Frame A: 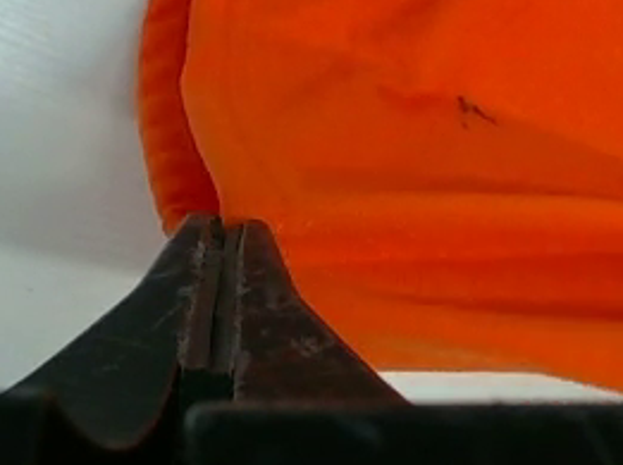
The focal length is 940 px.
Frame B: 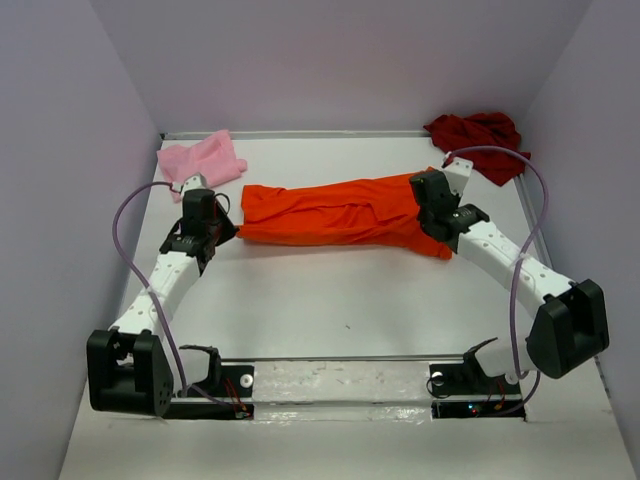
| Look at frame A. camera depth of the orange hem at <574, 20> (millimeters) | 310 |
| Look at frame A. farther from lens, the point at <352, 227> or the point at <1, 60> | point at <352, 227> |
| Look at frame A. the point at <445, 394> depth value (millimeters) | 316 |
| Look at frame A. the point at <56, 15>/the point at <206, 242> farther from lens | point at <56, 15> |
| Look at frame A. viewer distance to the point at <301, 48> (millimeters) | 269 |
